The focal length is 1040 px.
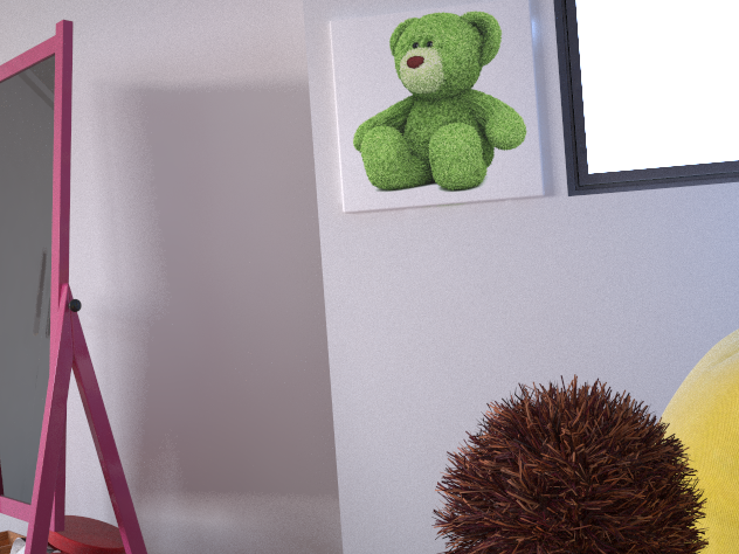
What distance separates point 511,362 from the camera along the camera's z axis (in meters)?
2.34

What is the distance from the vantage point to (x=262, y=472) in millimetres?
2790

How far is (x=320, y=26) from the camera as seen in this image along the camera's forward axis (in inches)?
94.1

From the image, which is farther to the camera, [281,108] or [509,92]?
[281,108]

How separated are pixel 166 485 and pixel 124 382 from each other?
0.31 metres

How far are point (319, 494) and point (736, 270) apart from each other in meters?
1.20

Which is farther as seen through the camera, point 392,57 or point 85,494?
point 85,494

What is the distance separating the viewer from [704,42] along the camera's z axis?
7.70 ft

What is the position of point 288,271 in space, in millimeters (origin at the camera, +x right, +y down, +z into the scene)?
(-219, -14, 2778)

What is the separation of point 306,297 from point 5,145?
87cm

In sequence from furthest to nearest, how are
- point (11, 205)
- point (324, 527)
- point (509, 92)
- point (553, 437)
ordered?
1. point (324, 527)
2. point (11, 205)
3. point (509, 92)
4. point (553, 437)

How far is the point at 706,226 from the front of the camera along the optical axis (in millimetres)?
2292

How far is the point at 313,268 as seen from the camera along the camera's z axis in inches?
109

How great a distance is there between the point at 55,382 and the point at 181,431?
26.3 inches

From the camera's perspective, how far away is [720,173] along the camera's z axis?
2.34 meters

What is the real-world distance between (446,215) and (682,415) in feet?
4.71

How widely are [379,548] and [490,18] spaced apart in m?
1.23

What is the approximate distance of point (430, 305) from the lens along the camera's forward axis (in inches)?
93.1

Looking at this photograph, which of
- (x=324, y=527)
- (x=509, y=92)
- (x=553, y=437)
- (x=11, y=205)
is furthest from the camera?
(x=324, y=527)

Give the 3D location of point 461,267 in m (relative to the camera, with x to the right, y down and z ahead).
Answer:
(0.21, -0.02, 2.36)

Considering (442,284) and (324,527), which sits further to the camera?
(324,527)

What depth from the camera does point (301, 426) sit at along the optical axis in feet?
9.11

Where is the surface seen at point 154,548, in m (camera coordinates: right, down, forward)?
(-0.59, 0.75, 2.83)
